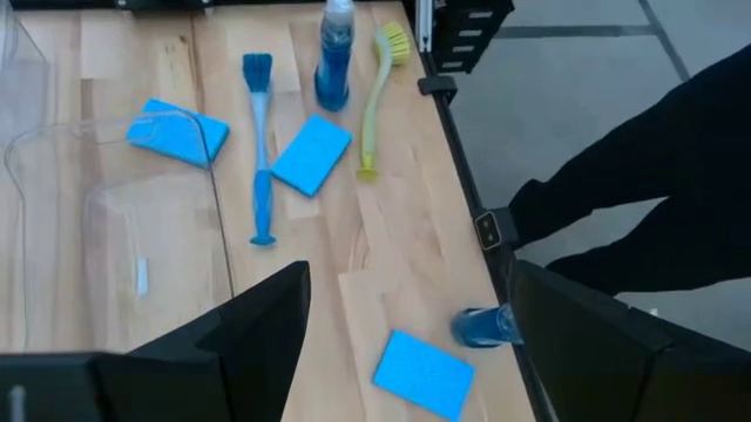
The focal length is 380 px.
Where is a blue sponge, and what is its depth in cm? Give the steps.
Pixel: (420, 373)
Endpoints: (383, 355), (466, 395)
Span in the image = √((466 - 383)² + (395 - 355)²) = 92 px
Real span ≈ 10.5 cm
Distance = focal length × real span / span in the image = 380 × 10.5 / 92 = 43.4 cm
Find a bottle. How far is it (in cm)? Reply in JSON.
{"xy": [337, 24], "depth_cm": 41.6}
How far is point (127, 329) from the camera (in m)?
0.40
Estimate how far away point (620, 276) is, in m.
0.99
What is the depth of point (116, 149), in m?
0.47
